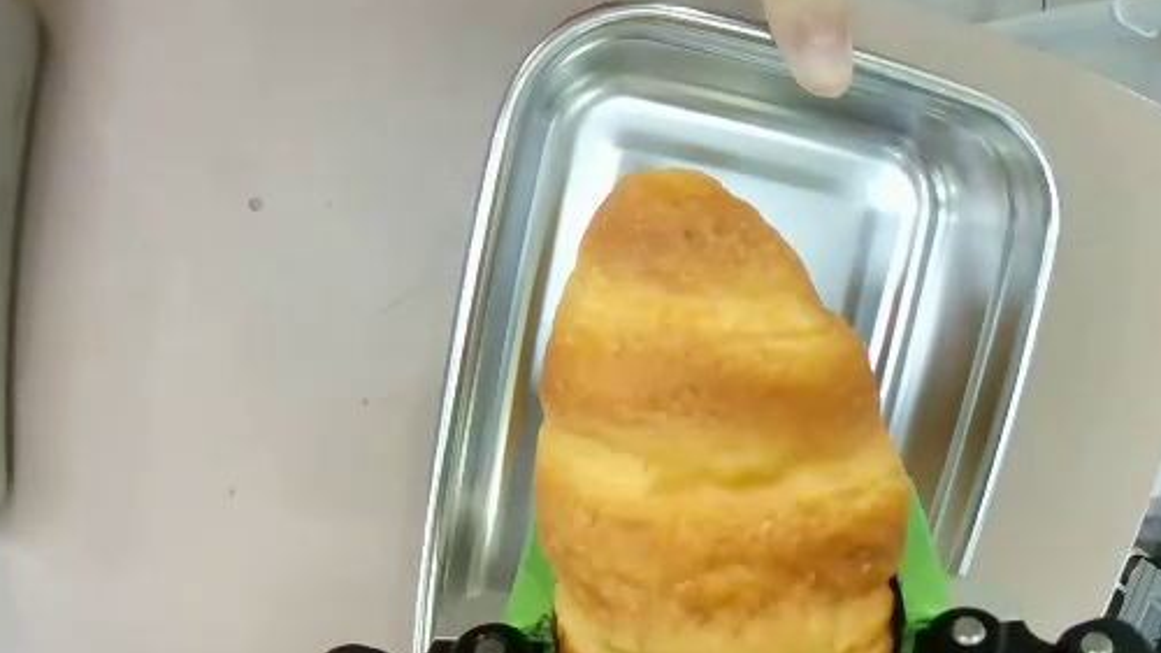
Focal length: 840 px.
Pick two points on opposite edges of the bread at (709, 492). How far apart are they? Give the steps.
Actual size ~ 5.1 cm
Edge pixels: (537, 492), (906, 492)
Size in the image = 906 - 537 = 369 px
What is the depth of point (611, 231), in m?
0.111
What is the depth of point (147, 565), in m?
0.213
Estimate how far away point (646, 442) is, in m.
0.104
